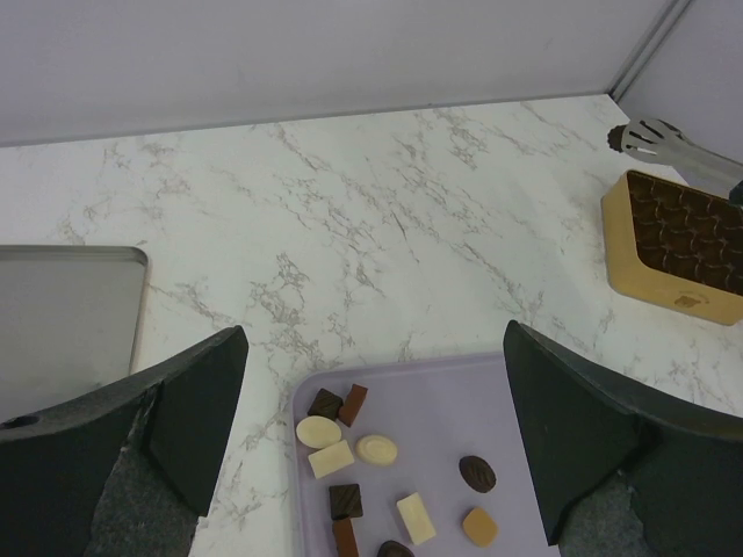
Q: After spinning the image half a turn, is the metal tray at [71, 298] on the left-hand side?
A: no
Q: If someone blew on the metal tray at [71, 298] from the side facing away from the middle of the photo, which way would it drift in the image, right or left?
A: right
